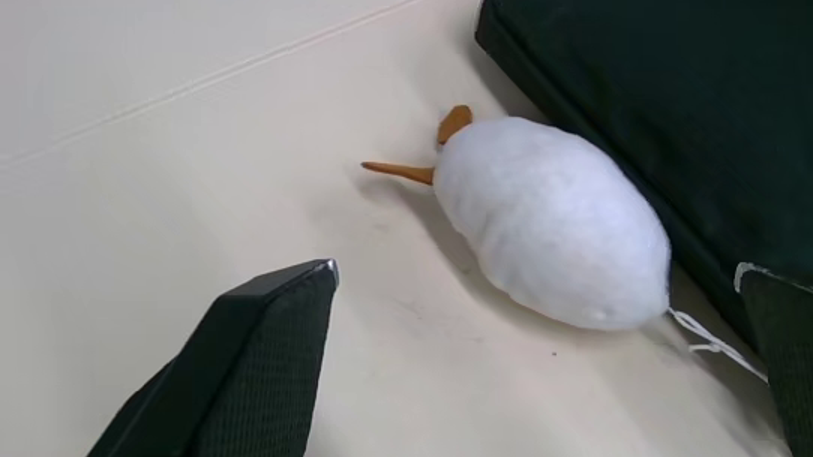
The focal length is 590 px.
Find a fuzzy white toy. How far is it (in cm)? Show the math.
Pixel: (552, 221)
Edges: (525, 305), (633, 186)
Size in the image = sqrt((633 - 525)^2 + (305 - 186)^2) = 161 px
True size: about 5.5 cm
Distance = focal length * true size / size in the image = 590 * 5.5 / 161 = 20.2 cm
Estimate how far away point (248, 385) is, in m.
0.068
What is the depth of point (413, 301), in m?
0.218
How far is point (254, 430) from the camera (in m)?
0.069
